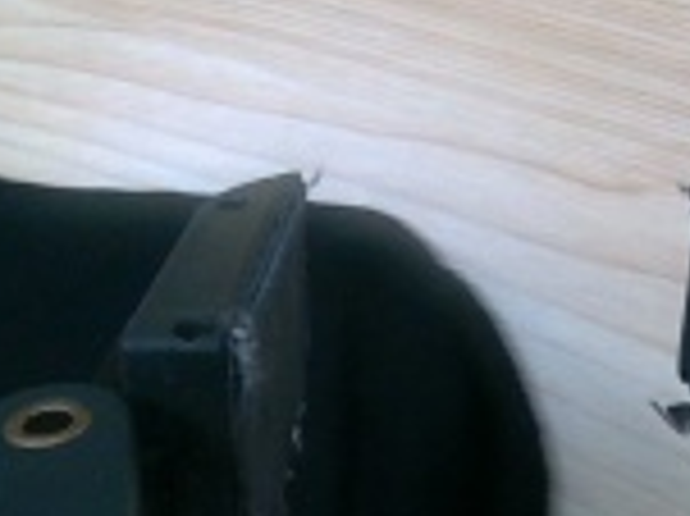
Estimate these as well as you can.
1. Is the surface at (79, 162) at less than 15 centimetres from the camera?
nope
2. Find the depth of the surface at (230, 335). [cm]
7.3
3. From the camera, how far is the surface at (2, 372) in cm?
18.4
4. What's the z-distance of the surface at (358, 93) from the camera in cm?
20.2
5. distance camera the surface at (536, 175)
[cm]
18.6
